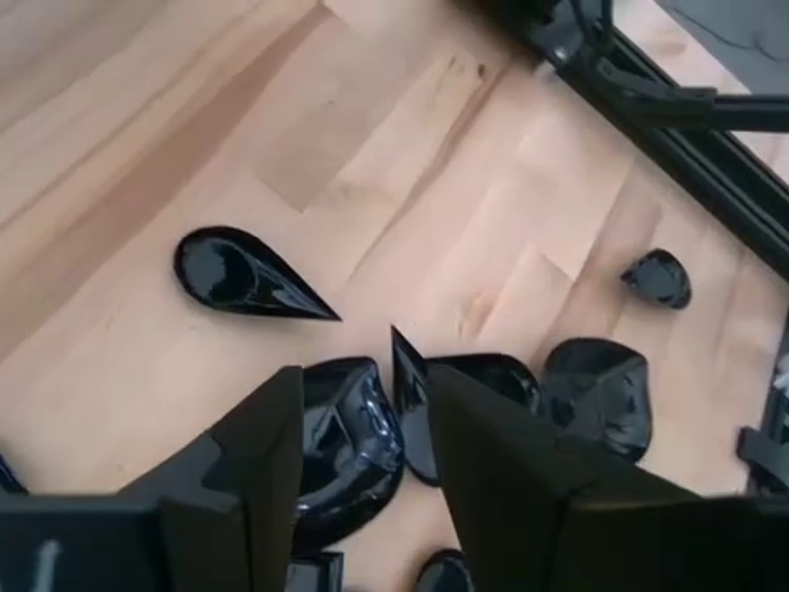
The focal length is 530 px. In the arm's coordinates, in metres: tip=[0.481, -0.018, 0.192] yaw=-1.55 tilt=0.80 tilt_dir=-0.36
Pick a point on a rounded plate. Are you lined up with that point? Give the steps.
Rounded plate: at (342, 444)
Going straight down, the gripper lands at: (212, 465)
Offset right in the picture ≈ 0.062 m
Offset up in the picture ≈ 0.010 m
Picture right, in the arm's axes = (cos(yaw), sin(yaw)) = (cos(-1.55), sin(-1.55)) = (0.021, -1.000)
Picture up, in the arm's axes = (-sin(yaw), cos(yaw)) = (1.000, 0.021)
Move = offset right × picture right + offset up × picture up = 0.062 × (0.021, -1.000) + 0.010 × (1.000, 0.021) = (0.011, -0.062) m
New position = tip + move = (0.481, -0.018) + (0.011, -0.062) = (0.492, -0.080) m
Distance to move = √(0.011² + (-0.062)²) = 0.063 m
Lined up (within 0.02 m)? 0.063 ≥ 0.02, so no
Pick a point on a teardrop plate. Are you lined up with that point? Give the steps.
Teardrop plate: at (249, 275)
Going straight down, the gripper lands at: (212, 465)
Offset right in the picture ≈ 0.010 m
Offset up in the picture ≈ 0.101 m
Picture right, in the arm's axes = (cos(yaw), sin(yaw)) = (cos(-1.55), sin(-1.55)) = (0.021, -1.000)
Picture up, in the arm's axes = (-sin(yaw), cos(yaw)) = (1.000, 0.021)
Move = offset right × picture right + offset up × picture up = 0.010 × (0.021, -1.000) + 0.101 × (1.000, 0.021) = (0.101, -0.008) m
New position = tip + move = (0.481, -0.018) + (0.101, -0.008) = (0.582, -0.026) m
Distance to move = √(0.101² + (-0.008)²) = 0.101 m
Lined up (within 0.02 m)? 0.101 ≥ 0.02, so no
